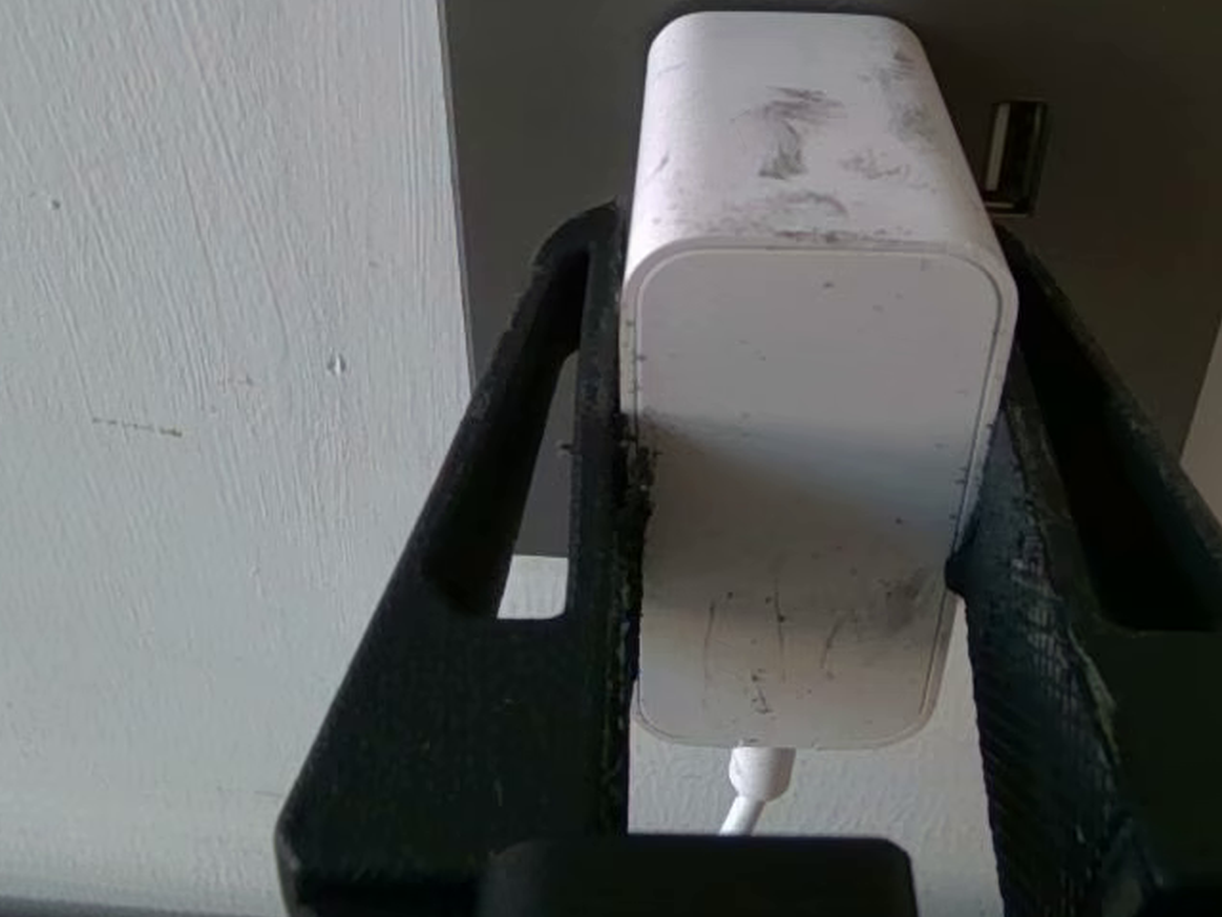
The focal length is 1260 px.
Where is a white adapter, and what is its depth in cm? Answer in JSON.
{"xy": [812, 365], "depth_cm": 9.6}
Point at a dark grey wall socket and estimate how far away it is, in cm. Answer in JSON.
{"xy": [1171, 132], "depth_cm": 13.4}
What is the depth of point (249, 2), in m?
0.144
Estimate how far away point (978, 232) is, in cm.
9.4
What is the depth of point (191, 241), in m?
0.160
